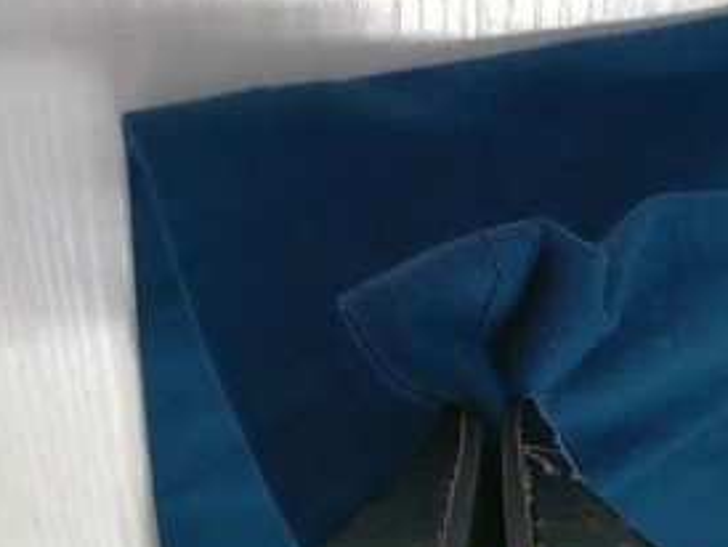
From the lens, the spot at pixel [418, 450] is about 11.9 cm away.
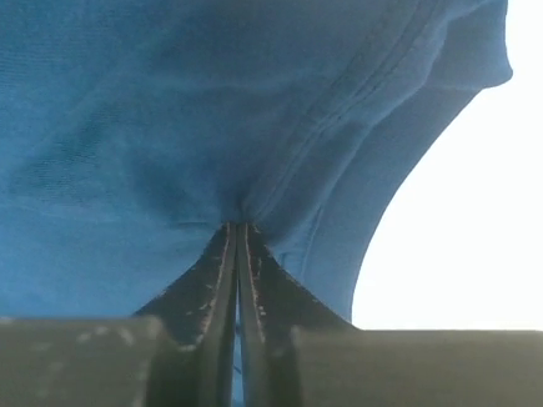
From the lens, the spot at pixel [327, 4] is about 10.8 cm away.
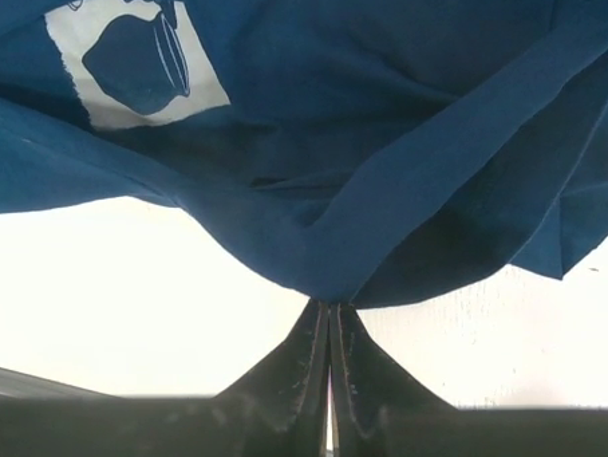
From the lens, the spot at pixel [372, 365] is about 8.6 cm away.
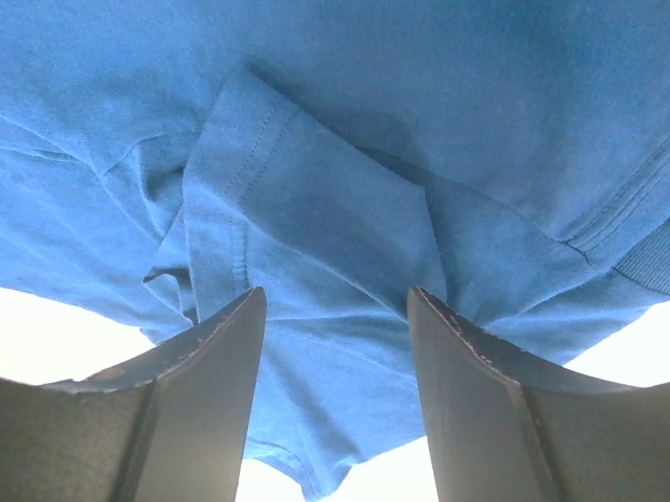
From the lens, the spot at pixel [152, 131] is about 16.2 cm away.
